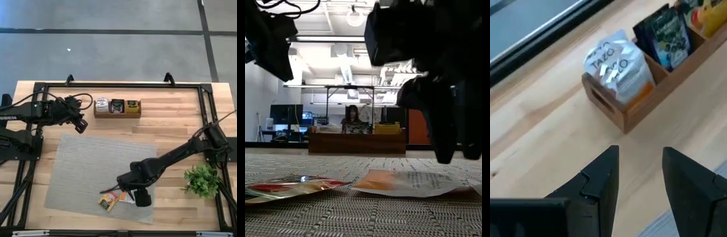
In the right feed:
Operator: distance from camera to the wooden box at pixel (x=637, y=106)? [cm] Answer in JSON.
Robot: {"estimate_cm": 24.9}
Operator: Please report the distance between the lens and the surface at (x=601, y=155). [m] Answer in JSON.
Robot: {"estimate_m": 0.091}
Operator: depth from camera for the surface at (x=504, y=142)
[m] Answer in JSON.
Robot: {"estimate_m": 0.299}
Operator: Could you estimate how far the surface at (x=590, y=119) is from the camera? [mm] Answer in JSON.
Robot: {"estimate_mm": 300}
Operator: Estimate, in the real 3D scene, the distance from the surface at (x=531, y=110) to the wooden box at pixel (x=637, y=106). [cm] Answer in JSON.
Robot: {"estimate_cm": 15.7}
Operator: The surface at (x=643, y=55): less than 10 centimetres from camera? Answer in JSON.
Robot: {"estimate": false}
